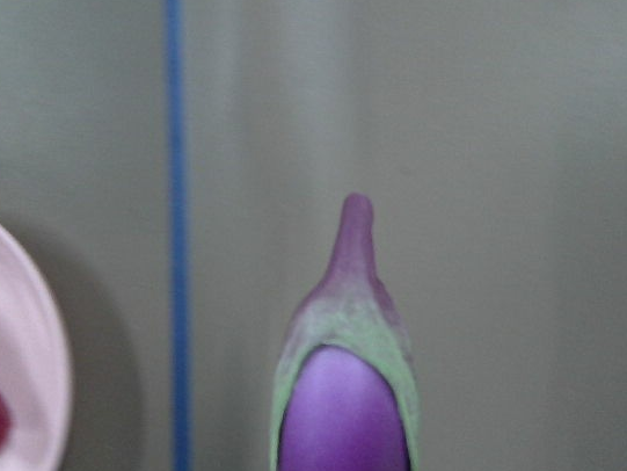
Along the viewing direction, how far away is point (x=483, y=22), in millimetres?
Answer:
Its depth is about 272 mm.
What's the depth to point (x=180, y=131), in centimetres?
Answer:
It's 29.5 cm away.
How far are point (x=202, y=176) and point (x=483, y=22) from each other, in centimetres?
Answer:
Somewhere around 16.3 cm.
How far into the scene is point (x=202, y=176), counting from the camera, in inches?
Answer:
About 11.4 in from the camera.
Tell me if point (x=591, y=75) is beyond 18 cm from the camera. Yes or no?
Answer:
yes
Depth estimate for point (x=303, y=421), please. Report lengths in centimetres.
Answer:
Its depth is about 10.9 cm.
